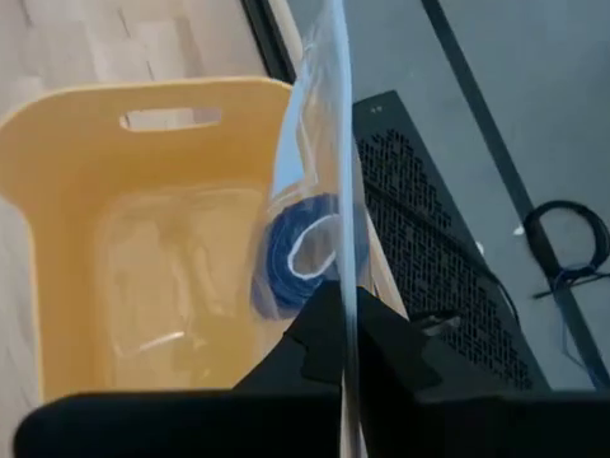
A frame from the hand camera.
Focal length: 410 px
Does the camera see the spot at (577, 155) from a shorter distance than the spot at (284, 68)? Reply YES or NO. NO
Say whether the spot at (212, 271) sits closer to the lens than the spot at (533, 374) does. Reply YES or NO. YES
What depth does the camera see the spot at (581, 68) at in m? A rough figure will do. Number only. 1.6
Measure the spot at (595, 96) to the spot at (212, 271), straight line. (Unit: m) A rough figure will do. Number only. 1.8
What is the direct line distance between the spot at (577, 155) and the spot at (284, 68) in m? A rough figure will do. Number only. 1.5
Please report the distance between the lens and the spot at (445, 78). (Unit: m) A rough figure will do. Number only. 1.5
How much distance separates the camera from the spot at (595, 96) in m? A rough figure will do. Number only. 1.6
